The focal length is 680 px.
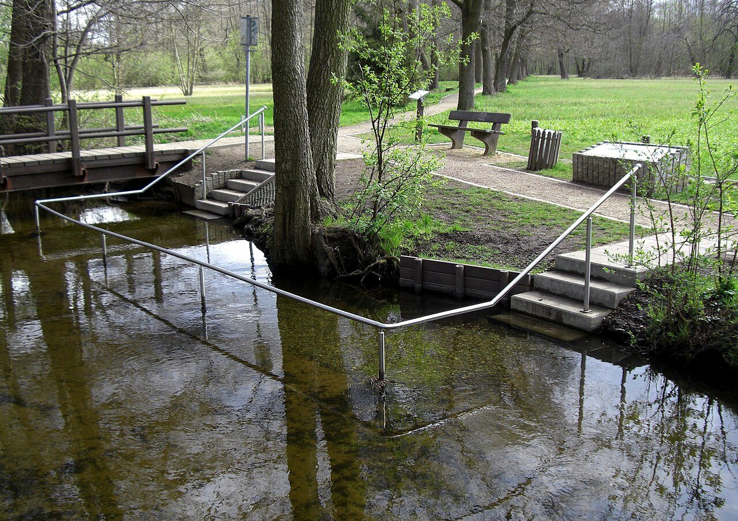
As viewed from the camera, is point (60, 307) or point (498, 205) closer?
point (60, 307)

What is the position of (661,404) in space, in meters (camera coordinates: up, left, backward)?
(-1.38, -2.81, -6.51)

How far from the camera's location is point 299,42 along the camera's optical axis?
10.5 metres

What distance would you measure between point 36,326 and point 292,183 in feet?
13.9

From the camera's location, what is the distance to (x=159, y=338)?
840 cm

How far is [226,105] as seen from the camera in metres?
29.2

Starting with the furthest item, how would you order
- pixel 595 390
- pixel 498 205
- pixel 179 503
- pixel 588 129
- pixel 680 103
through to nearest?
pixel 680 103 → pixel 588 129 → pixel 498 205 → pixel 595 390 → pixel 179 503

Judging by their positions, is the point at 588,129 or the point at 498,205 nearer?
the point at 498,205

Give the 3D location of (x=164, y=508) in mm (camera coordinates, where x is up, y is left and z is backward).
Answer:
(-1826, 1506, -4984)

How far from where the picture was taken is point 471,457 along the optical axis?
5.59 metres

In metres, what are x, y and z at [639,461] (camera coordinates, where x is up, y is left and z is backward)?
(-1.64, -2.20, -5.51)

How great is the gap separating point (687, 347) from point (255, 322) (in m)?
5.18

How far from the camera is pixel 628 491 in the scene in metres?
5.12

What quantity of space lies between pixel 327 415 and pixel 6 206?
536 inches

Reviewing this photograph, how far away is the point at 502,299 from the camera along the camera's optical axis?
920 centimetres

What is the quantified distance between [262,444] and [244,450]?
17 cm

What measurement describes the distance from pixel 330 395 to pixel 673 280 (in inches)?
157

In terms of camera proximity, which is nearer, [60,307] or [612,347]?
[612,347]

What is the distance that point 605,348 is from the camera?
25.3 feet

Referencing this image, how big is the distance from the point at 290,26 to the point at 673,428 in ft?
25.3

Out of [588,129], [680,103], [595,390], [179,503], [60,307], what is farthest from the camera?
[680,103]

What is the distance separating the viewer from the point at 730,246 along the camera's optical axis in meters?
9.09

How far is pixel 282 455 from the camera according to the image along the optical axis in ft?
18.7
